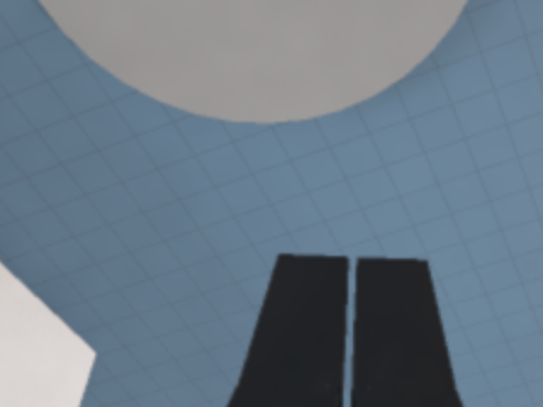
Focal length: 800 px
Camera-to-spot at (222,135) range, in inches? 8.1
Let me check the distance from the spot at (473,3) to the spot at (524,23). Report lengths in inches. 0.5
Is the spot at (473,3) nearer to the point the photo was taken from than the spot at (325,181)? Yes
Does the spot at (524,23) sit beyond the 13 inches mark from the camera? No
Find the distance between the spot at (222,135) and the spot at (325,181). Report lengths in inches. 1.2
